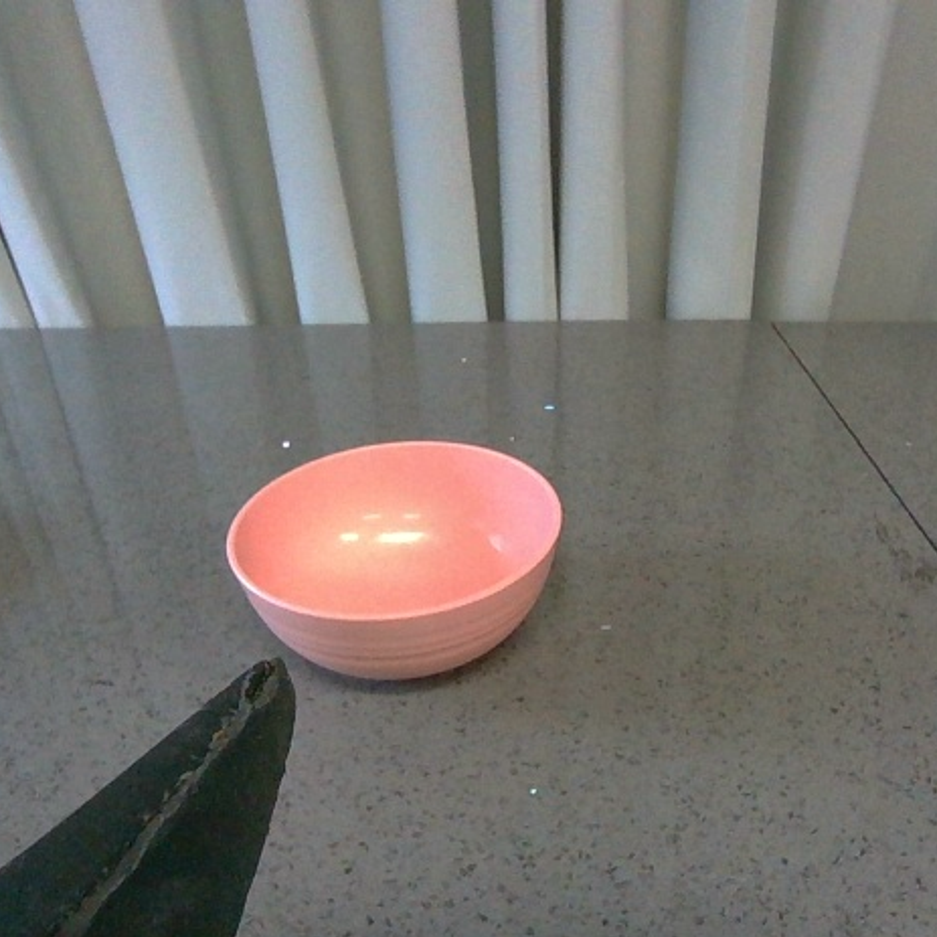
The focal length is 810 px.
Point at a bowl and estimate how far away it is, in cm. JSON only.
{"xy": [395, 559], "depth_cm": 38.9}
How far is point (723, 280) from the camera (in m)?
0.692
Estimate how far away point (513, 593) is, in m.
0.295
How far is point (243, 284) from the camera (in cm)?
70.4
